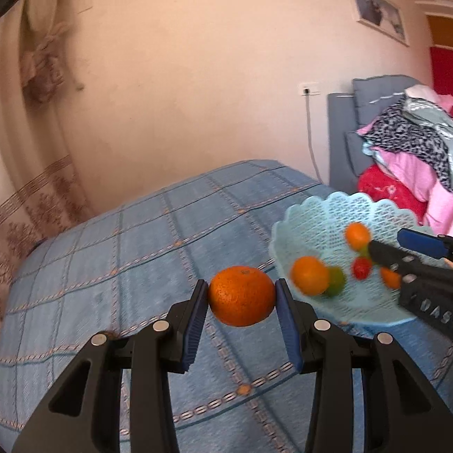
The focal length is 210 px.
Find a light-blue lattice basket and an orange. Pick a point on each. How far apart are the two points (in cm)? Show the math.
Light-blue lattice basket: at (312, 227), depth: about 28.7 cm
Orange: at (242, 296), depth: about 10.6 cm
Offset across the image: about 10.5 cm
Depth offset = 28.7 - 10.6 = 18.1 cm
Straight-line distance = sqrt(offset across the image^2 + depth offset^2) = sqrt(10.5^2 + 18.1^2) = 20.9 cm
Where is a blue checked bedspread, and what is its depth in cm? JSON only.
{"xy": [114, 273], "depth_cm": 31.5}
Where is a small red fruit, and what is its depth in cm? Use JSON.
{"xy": [362, 265], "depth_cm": 21.4}
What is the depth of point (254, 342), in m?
0.203
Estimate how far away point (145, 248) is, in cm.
35.7
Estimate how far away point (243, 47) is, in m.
0.909
